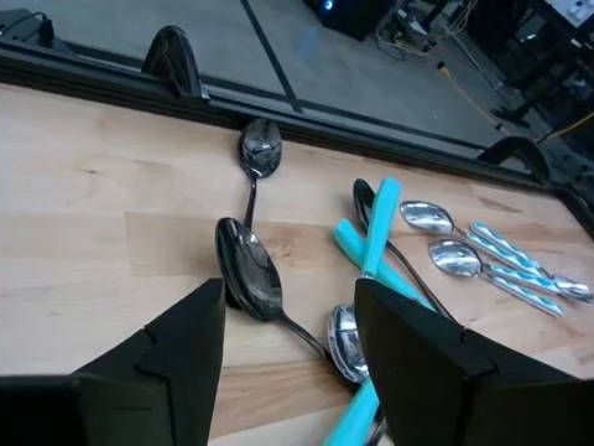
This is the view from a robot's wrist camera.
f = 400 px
### how far do the fingers have to go forward to get to the dark spoon @ (x=248, y=270)
No need to be exact.
Around 111 mm forward.

### Test item: indicate whether the dark spoon @ (x=248, y=270) is located left or right of the gripper.
Looks like left.

